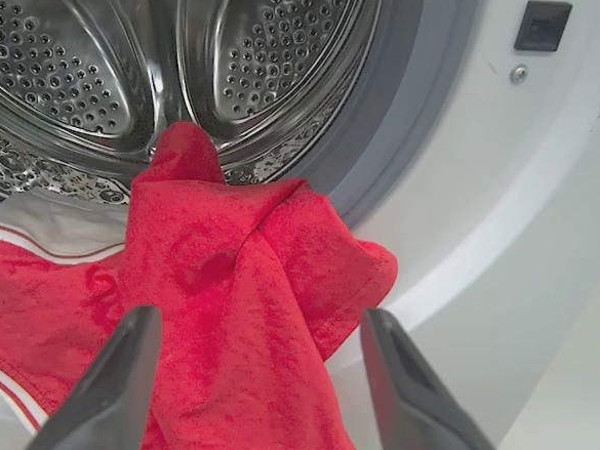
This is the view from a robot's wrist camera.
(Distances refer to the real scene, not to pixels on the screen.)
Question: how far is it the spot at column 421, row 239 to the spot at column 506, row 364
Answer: 12.5 centimeters.

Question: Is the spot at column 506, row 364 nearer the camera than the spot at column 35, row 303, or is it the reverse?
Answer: The spot at column 35, row 303.

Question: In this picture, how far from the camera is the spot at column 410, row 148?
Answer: 27.2 centimeters.

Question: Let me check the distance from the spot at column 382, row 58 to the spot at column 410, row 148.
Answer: 4.8 centimeters.

